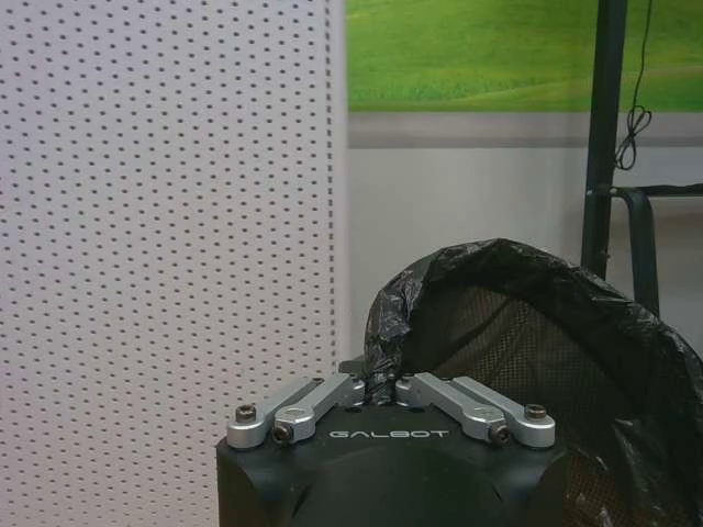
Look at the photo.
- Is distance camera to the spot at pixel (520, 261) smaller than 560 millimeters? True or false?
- true
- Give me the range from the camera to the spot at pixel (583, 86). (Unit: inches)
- It's roughly 42.2 inches from the lens.
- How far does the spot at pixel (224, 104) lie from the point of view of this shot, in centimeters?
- 50.3 centimeters, roughly.
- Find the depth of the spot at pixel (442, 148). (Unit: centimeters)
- Roughly 106.3 centimeters.
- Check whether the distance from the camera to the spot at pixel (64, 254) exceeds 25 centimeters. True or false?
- true
